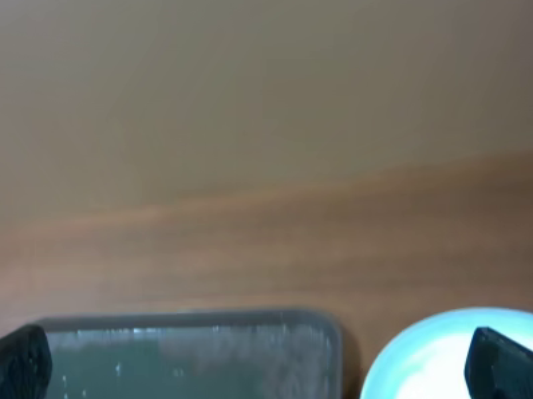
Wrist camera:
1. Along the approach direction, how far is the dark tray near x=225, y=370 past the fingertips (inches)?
Around 8.8 inches forward.
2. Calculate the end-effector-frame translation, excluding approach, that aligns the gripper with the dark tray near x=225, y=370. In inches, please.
The move is 1.3 inches to the left and 9.9 inches down.
